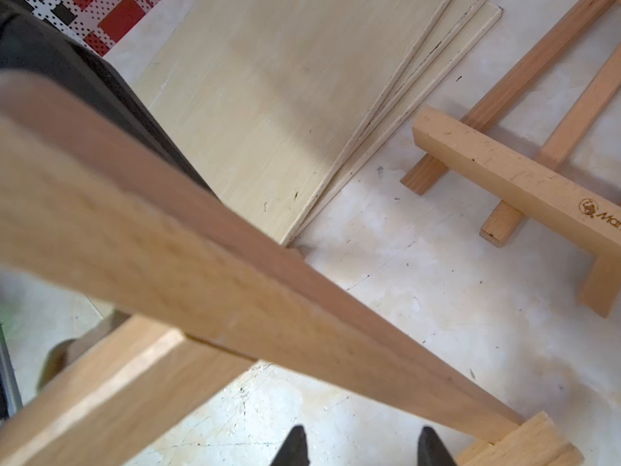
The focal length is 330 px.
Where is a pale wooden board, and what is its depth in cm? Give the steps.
Position in the image: (482, 21)
Edge pixels: (315, 203), (496, 6)
Apparent span = sqrt((496 - 315)**2 + (203 - 6)**2) = 268 px
Actual span ~ 24.9 cm
Depth = focal length * actual span / apparent span = 330 * 24.9 / 268 = 30.7 cm
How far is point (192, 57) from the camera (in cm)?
38.9
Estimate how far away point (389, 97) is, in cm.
30.4
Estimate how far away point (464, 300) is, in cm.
25.7
